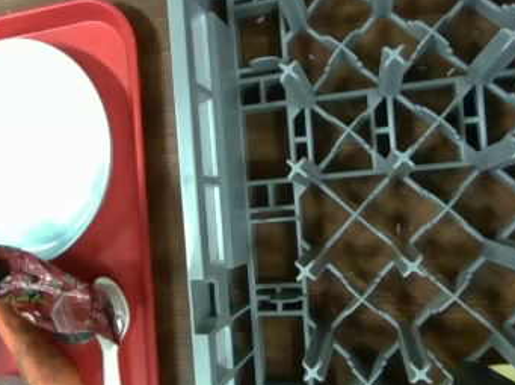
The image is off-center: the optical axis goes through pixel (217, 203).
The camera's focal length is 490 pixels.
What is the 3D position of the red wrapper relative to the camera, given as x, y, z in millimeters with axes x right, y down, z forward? (-116, 70, 355)
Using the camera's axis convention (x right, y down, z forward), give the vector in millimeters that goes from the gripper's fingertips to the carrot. (-126, 92, 274)
